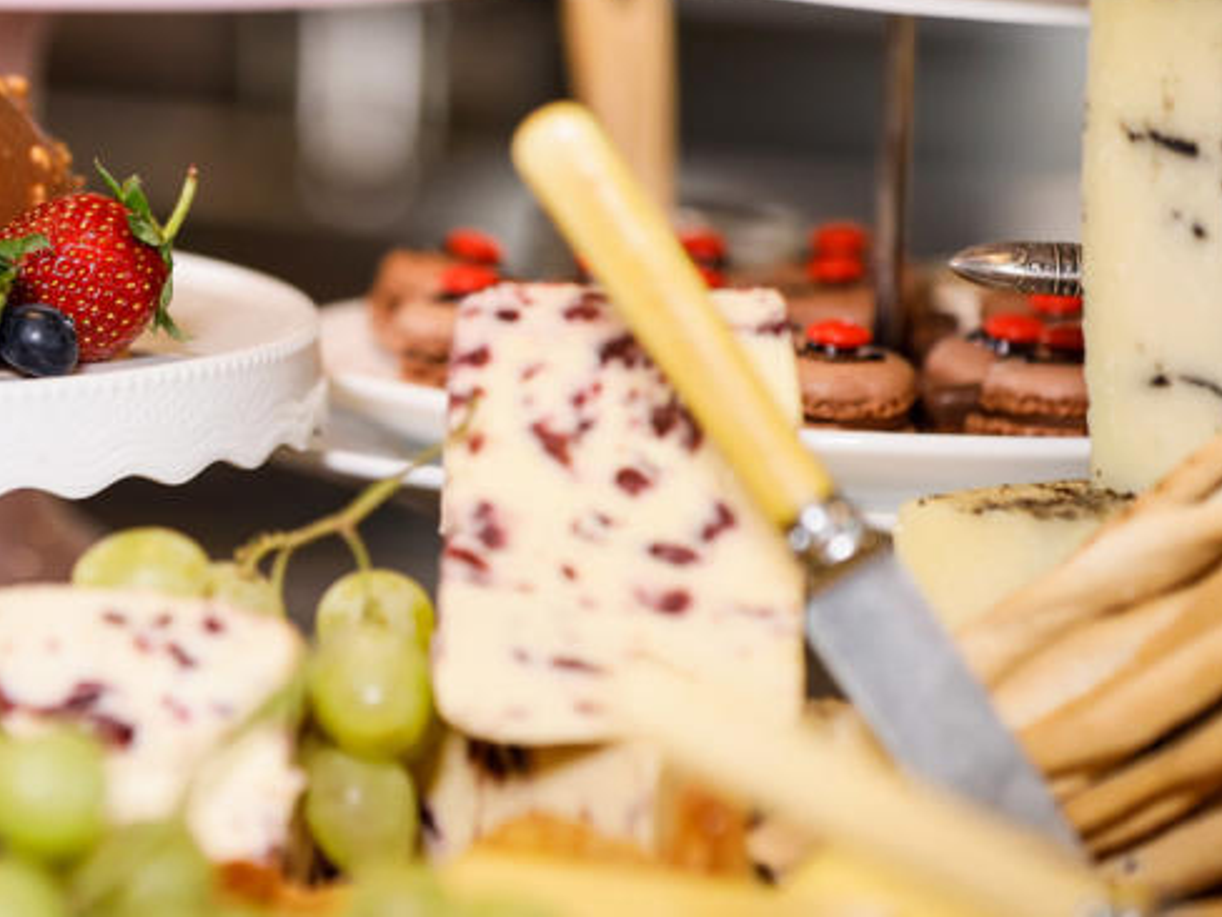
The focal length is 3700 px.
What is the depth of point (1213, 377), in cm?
83.6
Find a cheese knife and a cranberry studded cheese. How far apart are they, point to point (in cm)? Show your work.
Cheese knife: pixel (785, 484), depth: about 74.4 cm
Cranberry studded cheese: pixel (597, 519), depth: about 78.6 cm
Offset across the image: about 3.4 cm
Depth offset = 78.6 - 74.4 = 4.2 cm
Distance = sqrt(offset across the image^2 + depth offset^2) = sqrt(3.4^2 + 4.2^2) = 5.4 cm
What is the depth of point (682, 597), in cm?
77.9
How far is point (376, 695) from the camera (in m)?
0.792
